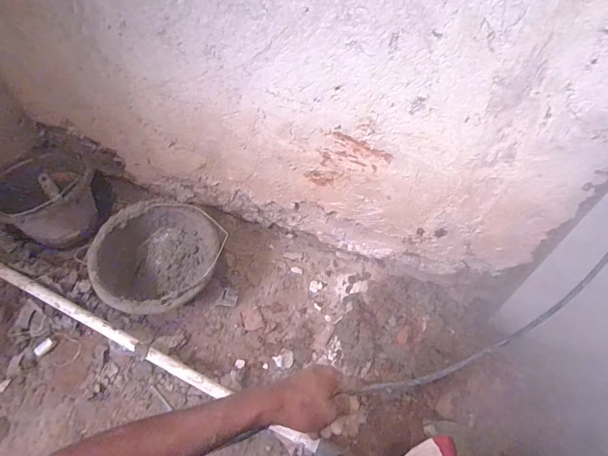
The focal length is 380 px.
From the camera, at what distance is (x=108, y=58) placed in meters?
0.733

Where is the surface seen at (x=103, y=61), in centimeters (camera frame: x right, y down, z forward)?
(-39.0, -32.4, 74.5)

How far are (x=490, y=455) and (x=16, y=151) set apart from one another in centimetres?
130.4

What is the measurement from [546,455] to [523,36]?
2.409 feet

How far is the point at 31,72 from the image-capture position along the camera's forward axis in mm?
893

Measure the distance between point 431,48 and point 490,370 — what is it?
639mm

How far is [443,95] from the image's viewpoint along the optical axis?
22.56 inches

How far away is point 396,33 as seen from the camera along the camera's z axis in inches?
21.00

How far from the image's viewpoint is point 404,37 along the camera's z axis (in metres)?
0.533

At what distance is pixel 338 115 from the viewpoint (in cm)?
66.2

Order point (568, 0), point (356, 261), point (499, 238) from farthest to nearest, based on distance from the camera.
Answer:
point (356, 261), point (499, 238), point (568, 0)

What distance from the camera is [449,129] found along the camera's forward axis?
1.993 ft

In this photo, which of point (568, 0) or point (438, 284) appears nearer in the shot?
point (568, 0)

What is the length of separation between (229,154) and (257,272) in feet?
1.006

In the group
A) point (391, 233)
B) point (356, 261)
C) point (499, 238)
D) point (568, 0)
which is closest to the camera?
point (568, 0)

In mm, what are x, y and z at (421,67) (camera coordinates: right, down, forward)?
(170, -232, 554)

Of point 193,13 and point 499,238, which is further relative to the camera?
point 499,238

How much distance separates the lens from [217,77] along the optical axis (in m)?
0.691

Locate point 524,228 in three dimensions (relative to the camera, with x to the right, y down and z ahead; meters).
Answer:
(0.407, 0.002, 0.707)

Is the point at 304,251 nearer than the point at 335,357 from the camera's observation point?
No

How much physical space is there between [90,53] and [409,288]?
830 mm

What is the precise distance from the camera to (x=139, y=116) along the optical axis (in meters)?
0.836

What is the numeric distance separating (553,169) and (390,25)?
1.108 ft
